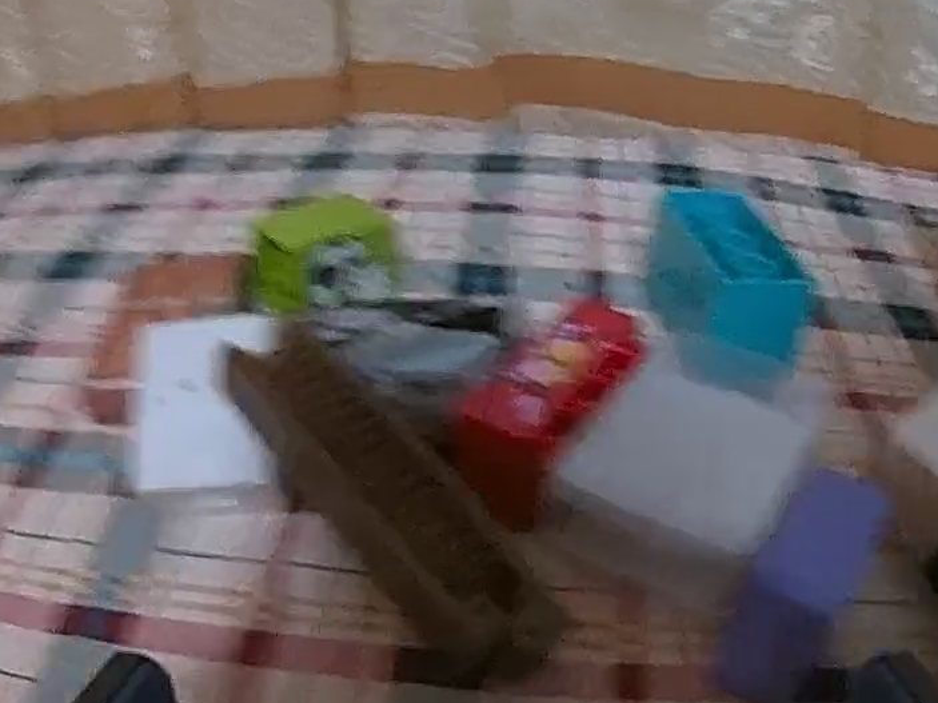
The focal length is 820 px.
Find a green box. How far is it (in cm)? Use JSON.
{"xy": [322, 252], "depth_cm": 24.9}
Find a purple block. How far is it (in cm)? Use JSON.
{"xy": [803, 578], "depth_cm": 14.1}
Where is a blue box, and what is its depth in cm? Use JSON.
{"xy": [730, 290], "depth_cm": 22.1}
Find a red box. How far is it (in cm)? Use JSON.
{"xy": [559, 374], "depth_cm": 19.9}
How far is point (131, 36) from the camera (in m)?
0.374
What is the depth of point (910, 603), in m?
0.184
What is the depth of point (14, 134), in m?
0.403
